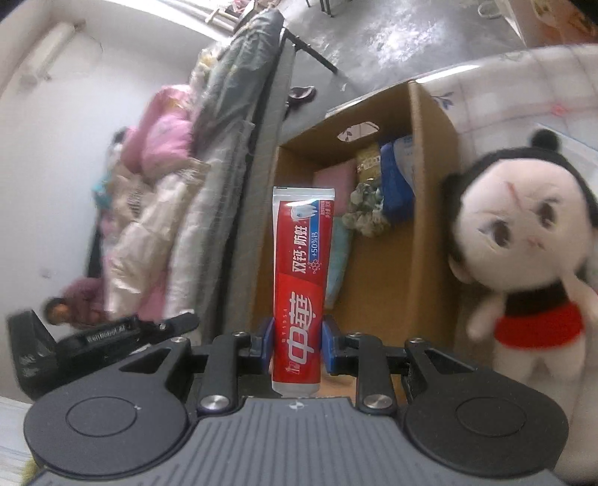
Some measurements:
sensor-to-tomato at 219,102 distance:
Not visible
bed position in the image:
239,157
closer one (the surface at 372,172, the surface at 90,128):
The surface at 372,172
